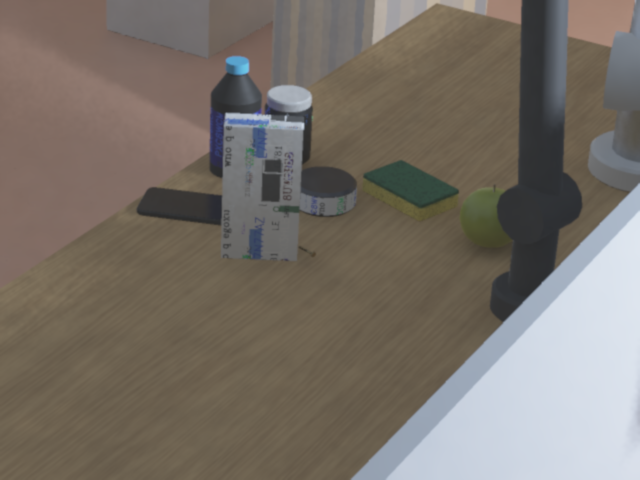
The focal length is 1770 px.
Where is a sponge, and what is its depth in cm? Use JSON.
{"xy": [410, 190], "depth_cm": 231.3}
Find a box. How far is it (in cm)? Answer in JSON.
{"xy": [261, 186], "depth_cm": 213.7}
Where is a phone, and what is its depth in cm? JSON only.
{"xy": [181, 205], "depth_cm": 228.4}
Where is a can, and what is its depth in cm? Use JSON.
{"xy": [327, 191], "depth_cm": 227.9}
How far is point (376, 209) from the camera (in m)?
2.318
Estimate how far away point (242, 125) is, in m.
2.102
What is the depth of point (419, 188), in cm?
231.9
